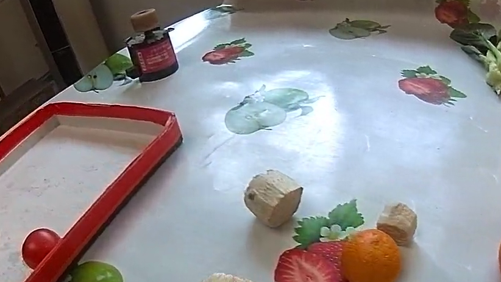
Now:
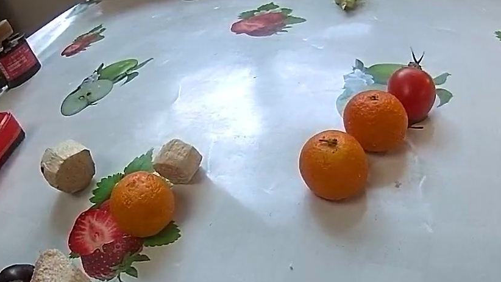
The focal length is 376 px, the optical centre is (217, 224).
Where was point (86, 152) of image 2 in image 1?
[300, 190]
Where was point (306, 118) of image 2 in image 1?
[488, 203]
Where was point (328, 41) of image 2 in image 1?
[490, 125]
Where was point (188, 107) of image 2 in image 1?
[380, 163]
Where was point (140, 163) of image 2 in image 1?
[345, 212]
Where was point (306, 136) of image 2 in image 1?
[491, 221]
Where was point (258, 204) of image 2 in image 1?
[463, 278]
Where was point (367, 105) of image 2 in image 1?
out of view
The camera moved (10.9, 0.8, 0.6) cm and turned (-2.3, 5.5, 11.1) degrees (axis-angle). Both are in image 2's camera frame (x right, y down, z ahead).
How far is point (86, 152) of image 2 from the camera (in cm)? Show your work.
In image 1: (300, 190)
Lens distortion: too large to triangulate
Depth by eye ≈ 23.1 cm
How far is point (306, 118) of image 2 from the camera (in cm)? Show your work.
In image 1: (488, 203)
Lens distortion: too large to triangulate
Depth by eye ≈ 22.8 cm
